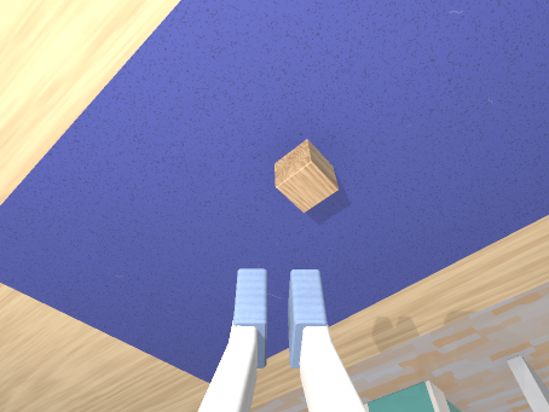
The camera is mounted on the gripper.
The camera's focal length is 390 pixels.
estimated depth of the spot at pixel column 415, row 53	217 mm
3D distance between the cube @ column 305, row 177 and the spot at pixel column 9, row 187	202 mm
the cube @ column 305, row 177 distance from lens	233 mm
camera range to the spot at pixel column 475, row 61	220 mm
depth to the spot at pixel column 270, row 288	338 mm
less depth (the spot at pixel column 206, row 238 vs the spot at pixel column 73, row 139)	The spot at pixel column 73, row 139
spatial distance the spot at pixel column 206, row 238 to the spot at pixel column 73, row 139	114 mm
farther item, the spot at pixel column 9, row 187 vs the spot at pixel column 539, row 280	The spot at pixel column 539, row 280
